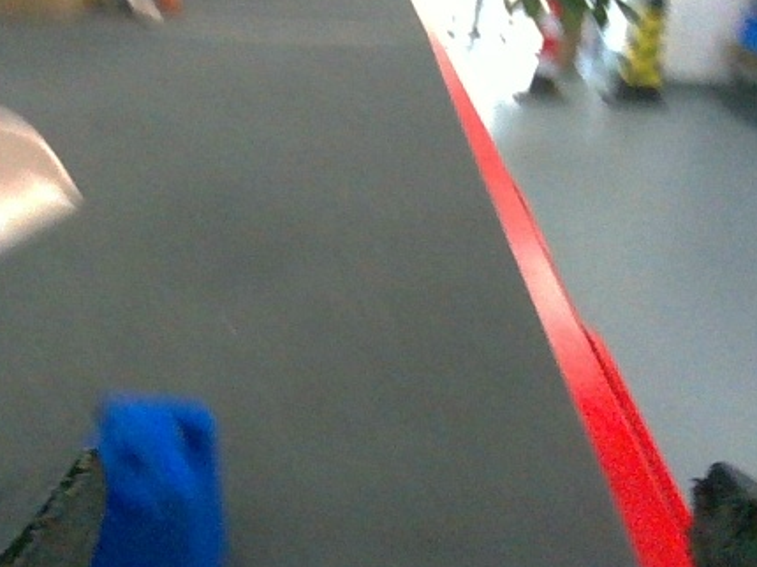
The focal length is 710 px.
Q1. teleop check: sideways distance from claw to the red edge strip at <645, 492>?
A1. right 149 millimetres

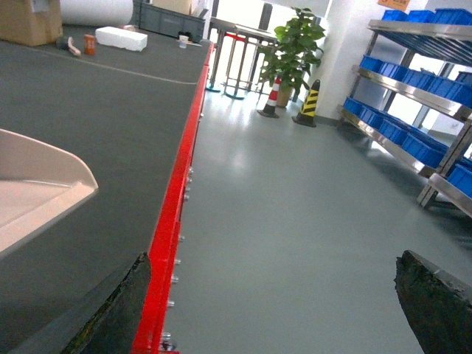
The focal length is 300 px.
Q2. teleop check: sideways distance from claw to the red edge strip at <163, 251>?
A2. left 131 millimetres

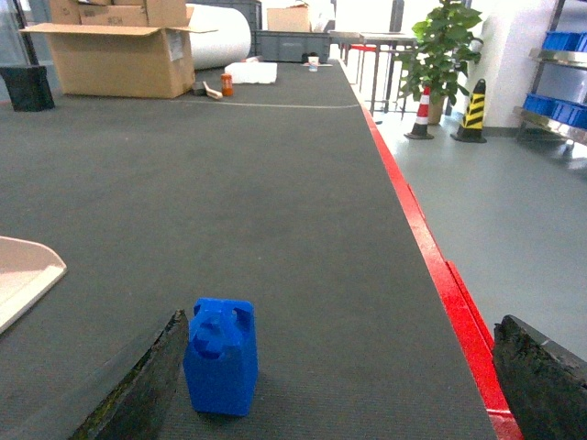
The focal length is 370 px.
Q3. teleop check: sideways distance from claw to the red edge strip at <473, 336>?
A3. right 165 millimetres

